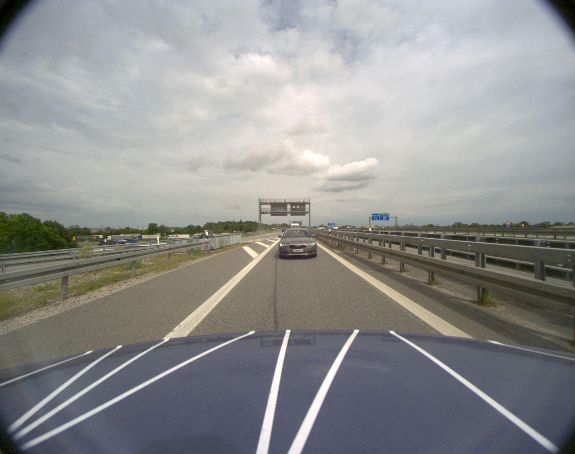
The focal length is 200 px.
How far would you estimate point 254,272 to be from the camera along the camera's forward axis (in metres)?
7.43

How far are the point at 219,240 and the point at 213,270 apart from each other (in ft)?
22.6

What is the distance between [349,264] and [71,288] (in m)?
9.85

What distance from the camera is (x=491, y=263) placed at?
3308 mm

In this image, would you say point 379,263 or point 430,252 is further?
point 379,263

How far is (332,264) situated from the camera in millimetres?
8827

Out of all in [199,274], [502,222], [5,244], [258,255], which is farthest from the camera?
[5,244]

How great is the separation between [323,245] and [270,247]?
209 inches

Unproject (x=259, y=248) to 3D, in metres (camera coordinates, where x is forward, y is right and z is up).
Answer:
(15.98, -2.28, -1.50)

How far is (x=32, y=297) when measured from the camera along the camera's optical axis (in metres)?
5.61

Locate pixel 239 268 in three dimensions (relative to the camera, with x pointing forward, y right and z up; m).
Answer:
(8.15, -2.00, -1.60)

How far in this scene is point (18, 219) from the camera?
65.4 metres

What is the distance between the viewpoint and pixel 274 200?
63.4m

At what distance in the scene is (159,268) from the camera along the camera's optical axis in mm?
9274

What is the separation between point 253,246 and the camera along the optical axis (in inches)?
702

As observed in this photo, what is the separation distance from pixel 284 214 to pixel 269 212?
4.85 metres

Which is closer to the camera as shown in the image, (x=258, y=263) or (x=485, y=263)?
(x=485, y=263)

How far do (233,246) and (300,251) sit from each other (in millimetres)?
8797

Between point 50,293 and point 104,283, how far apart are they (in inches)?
46.5

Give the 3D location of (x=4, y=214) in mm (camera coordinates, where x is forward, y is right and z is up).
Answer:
(67874, -95444, 5111)

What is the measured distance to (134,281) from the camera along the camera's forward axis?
264 inches

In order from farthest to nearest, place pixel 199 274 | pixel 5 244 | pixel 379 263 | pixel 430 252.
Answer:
pixel 5 244 > pixel 379 263 > pixel 199 274 > pixel 430 252

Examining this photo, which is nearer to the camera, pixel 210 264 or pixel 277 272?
pixel 277 272
